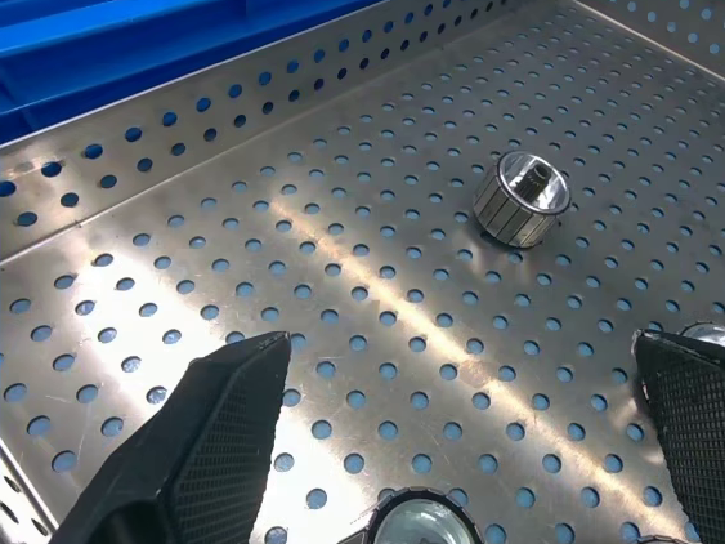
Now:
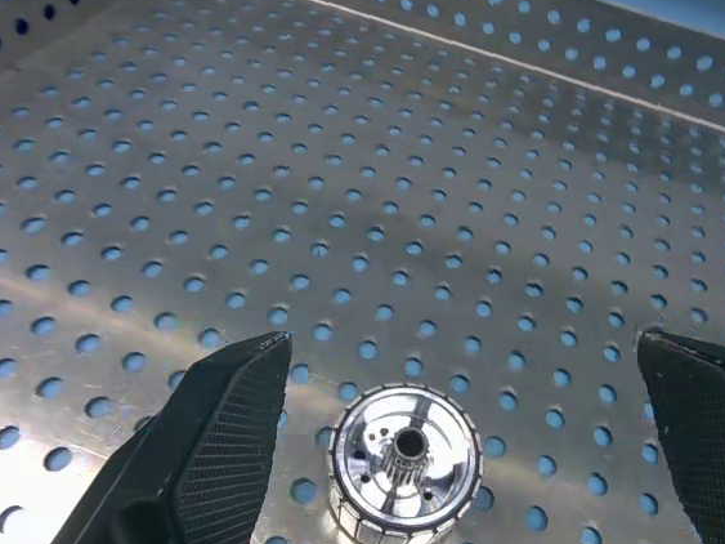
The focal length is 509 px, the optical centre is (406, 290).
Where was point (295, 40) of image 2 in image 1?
[633, 70]
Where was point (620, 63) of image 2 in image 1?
out of view
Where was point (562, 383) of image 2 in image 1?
out of view
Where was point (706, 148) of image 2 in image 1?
out of view
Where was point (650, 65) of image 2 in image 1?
out of view
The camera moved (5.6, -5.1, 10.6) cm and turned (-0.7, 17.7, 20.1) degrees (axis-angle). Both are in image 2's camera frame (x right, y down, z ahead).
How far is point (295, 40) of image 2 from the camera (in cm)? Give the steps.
Same point in image 1: (633, 70)
Lens distortion: small
Corrected for the turn = (633, 70) rotated by (0.7, -17.7, -20.1) degrees = (383, 41)
Disparity in x = 383 - 295 = 88 px
Pixels from centre = 383 - 406 = -23 px
Depth = (focal length × move right - pixels from centre × move ahead) / disparity = (509 × 5.6 - (-23) × 10.6) / 88 = (2850.4 - (-243.8)) / 88 = 3094.2 / 88 = 35.2 cm
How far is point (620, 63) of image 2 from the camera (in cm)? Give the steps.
Same point in image 1: out of view, so can't triangulate
Depth by eye ≈ 35.6 cm
